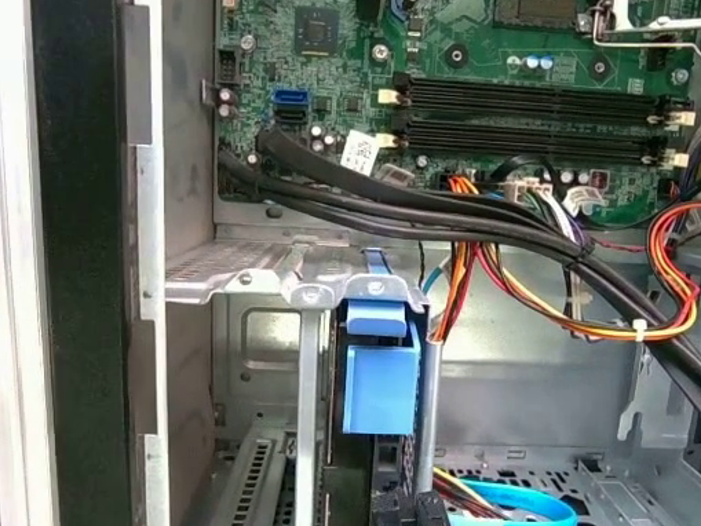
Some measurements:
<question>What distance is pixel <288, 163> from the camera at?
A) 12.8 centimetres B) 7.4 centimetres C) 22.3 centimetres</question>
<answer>C</answer>
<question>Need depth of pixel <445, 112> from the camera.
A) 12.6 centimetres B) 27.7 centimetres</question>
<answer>B</answer>
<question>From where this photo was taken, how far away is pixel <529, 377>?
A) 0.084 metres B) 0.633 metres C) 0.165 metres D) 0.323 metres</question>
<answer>D</answer>
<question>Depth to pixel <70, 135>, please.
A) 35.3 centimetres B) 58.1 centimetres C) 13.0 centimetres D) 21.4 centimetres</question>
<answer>C</answer>
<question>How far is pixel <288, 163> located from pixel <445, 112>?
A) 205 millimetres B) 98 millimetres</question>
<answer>B</answer>
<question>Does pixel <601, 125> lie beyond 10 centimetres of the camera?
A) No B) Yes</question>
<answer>B</answer>
